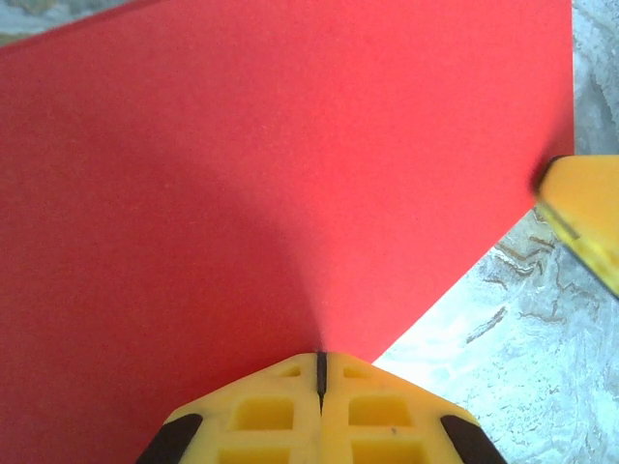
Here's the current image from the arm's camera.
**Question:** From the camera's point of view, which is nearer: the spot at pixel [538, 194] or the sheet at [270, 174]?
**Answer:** sheet at [270, 174]

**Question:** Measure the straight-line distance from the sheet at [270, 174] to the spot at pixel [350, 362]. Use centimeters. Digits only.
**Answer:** 4.3

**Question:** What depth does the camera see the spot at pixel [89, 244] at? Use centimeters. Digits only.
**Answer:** 6.0

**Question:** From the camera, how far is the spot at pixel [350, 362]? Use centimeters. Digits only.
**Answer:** 8.2

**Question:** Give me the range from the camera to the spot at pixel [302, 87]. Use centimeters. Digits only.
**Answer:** 7.4

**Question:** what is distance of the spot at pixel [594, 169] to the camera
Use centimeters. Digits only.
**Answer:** 11.6

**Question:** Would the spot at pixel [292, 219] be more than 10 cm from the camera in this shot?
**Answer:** nope

